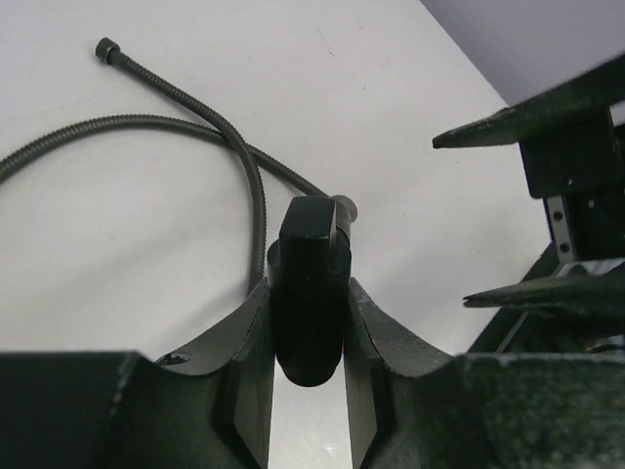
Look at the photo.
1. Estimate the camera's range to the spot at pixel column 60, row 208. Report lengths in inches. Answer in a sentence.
That's 12.6 inches.
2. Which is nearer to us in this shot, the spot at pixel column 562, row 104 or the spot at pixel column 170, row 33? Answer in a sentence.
The spot at pixel column 562, row 104 is closer to the camera.
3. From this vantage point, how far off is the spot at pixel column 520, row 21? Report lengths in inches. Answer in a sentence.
Its depth is about 25.3 inches.
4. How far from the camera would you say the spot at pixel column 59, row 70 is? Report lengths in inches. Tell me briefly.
Somewhere near 14.5 inches.
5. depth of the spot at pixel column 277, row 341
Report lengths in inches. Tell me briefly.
About 4.7 inches.
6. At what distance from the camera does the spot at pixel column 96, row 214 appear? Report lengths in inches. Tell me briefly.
13.0 inches, roughly.
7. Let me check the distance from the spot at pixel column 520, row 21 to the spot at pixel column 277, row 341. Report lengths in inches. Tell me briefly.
Estimated: 29.7 inches.
